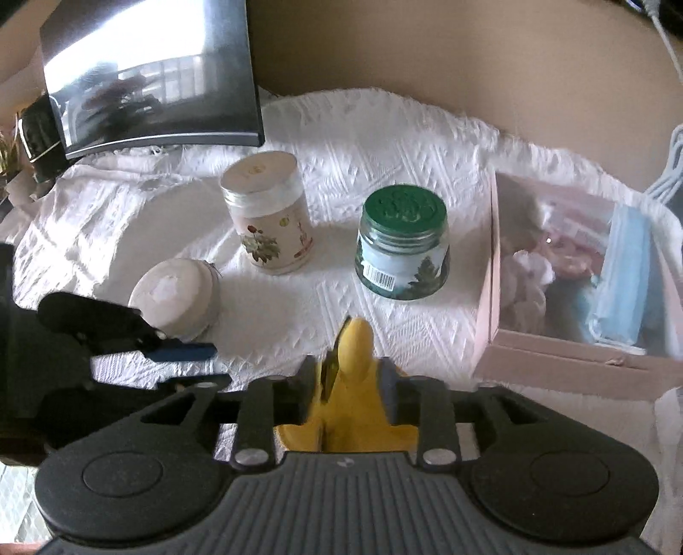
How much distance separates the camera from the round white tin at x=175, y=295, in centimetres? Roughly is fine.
Around 26 cm
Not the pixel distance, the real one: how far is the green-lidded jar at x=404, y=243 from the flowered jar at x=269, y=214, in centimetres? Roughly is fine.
Around 12 cm
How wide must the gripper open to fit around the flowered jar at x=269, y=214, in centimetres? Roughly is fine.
Around 7 cm
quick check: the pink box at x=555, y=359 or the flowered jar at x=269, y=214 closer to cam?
The pink box
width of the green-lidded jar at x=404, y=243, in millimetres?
Around 71 mm
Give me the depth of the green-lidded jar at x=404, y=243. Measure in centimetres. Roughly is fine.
Around 23 cm
